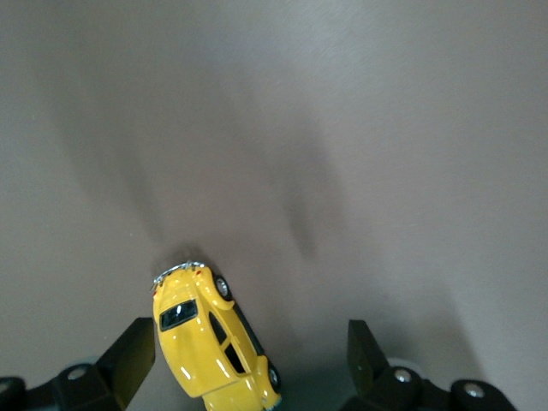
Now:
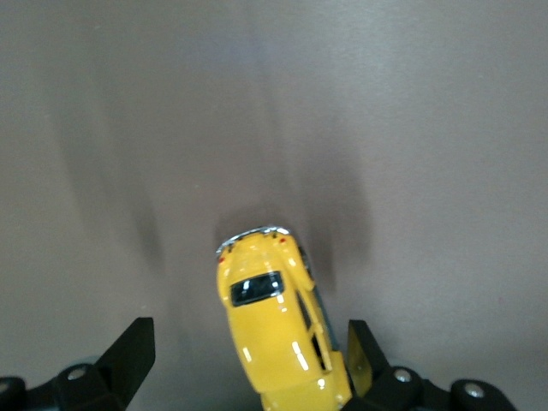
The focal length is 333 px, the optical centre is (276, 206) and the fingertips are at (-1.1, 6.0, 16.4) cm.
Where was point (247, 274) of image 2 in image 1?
[171, 304]
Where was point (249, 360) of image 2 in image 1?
[178, 371]
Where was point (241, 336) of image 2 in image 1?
[169, 354]
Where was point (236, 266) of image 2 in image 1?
[164, 298]
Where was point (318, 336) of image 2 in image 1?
[234, 346]
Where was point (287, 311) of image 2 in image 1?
[203, 330]
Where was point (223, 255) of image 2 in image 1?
[156, 289]
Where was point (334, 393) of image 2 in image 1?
[257, 390]
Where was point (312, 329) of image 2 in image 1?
[227, 341]
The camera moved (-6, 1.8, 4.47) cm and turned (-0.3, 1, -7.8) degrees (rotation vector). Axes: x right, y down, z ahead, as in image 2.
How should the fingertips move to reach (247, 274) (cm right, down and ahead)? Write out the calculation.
Same point in image 1: (171, 304)
Lens distortion: small
Corrected for the turn = (171, 304) rotated by (0.3, -1, 7.8) degrees = (152, 287)
Disparity in x = 152 - 247 = -95 px
Pixels from centre = 152 - 276 = -124 px
Depth = (focal length * move right - pixels from centre * move ahead) / disparity = (333 * (-6) - (-124) * 4.47) / (-95) = (-1998 - (-554.28)) / (-95) = -1443.72 / (-95) = 15.2 cm
Right of the camera = (x - centre x) * depth / focal length = (247 - 276) * 15.2 / 333 = -1.3 cm
Down from the camera = (y - centre y) * depth / focal length = (274 - 206) * 15.2 / 333 = 3.1 cm
From the fingertips = (right, down, depth) - fingertips = (-1.3, 3.1, 15.2) - (-1.1, 6.0, 16.4) = (-0.2, -2.9, -1.2) cm
If I closed now, would that point be between the fingertips? no
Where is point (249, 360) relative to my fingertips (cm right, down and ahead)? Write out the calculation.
Same point in image 1: (178, 371)
Lens distortion: small
Corrected for the turn = (178, 371) rotated by (0.3, -1, 7.8) degrees = (150, 355)
Disparity in x = 150 - 249 = -99 px
Pixels from centre = 150 - 276 = -126 px
Depth = (focal length * move right - pixels from centre * move ahead) / disparity = (333 * (-6) - (-126) * 4.47) / (-99) = (-1998 - (-563.22)) / (-99) = -1434.78 / (-99) = 14.5 cm
Right of the camera = (x - centre x) * depth / focal length = (249 - 276) * 14.5 / 333 = -1.2 cm
Down from the camera = (y - centre y) * depth / focal length = (360 - 206) * 14.5 / 333 = 6.7 cm
From the fingertips = (right, down, depth) - fingertips = (-1.2, 6.7, 14.5) - (-1.1, 6.0, 16.4) = (-0.1, 0.7, -1.9) cm
If I closed now, would that point be between the fingertips? yes
